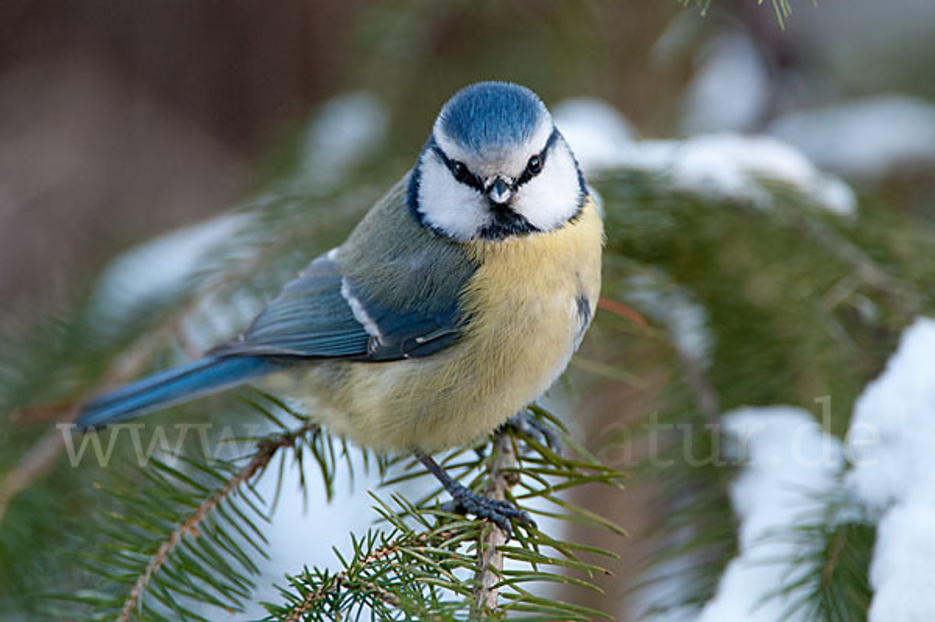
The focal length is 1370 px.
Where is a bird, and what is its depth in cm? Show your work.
Position in the image: (427, 296)
Edges: (81, 427), (586, 184)
Apparent size = sqrt((586 - 81)^2 + (427 - 184)^2) = 560 px
True size: about 10.0 cm
Depth = focal length * true size / apparent size = 1370 * 10.0 / 560 = 24.5 cm
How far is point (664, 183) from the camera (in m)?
0.264
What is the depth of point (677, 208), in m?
0.264
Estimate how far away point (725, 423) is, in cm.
24.6
